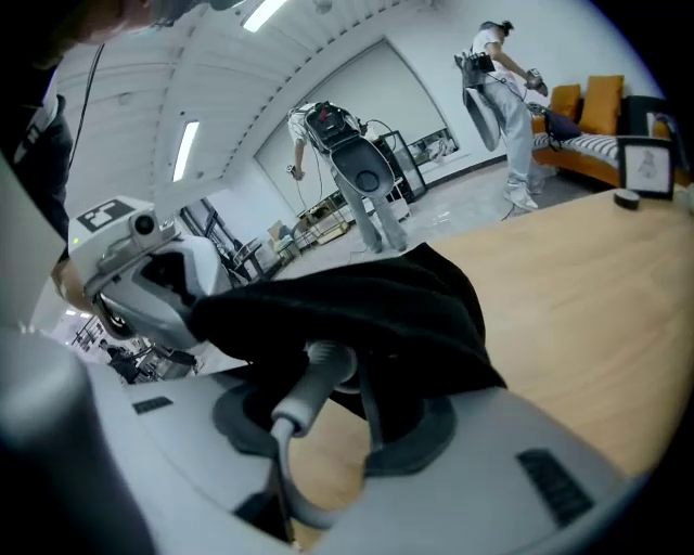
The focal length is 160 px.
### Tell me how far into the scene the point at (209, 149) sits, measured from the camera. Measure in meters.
About 1.969m

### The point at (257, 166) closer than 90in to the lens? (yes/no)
No

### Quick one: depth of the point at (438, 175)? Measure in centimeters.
About 200.5cm

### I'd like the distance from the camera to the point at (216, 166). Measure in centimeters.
About 258.4cm

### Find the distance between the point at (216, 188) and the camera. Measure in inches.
About 122.3in

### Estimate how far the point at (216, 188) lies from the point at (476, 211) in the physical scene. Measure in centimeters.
About 481.7cm

